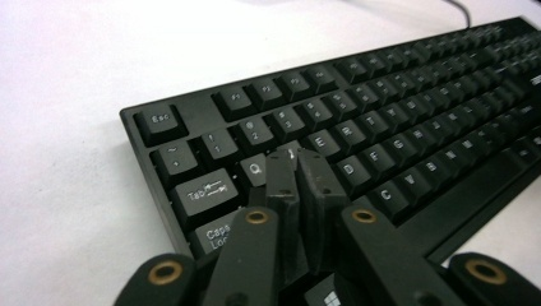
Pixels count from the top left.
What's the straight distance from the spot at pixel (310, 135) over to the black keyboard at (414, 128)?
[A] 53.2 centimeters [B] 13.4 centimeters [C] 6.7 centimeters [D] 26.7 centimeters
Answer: [C] 6.7 centimeters
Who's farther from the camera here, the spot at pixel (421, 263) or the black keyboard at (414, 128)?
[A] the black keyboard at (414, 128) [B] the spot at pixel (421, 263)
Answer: [A] the black keyboard at (414, 128)
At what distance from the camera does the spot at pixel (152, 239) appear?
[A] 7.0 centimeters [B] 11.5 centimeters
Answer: [B] 11.5 centimeters
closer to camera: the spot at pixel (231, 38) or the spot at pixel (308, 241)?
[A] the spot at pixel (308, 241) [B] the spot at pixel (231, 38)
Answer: [A] the spot at pixel (308, 241)
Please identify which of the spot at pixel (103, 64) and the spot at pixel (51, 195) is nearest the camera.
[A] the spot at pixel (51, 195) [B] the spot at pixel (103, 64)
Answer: [A] the spot at pixel (51, 195)
